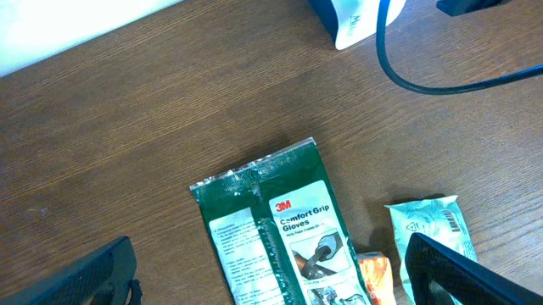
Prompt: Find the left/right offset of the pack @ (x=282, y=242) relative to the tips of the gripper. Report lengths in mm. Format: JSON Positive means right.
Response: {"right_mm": 10}

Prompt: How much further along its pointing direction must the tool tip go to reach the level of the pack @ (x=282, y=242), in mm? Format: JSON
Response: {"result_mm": 135}

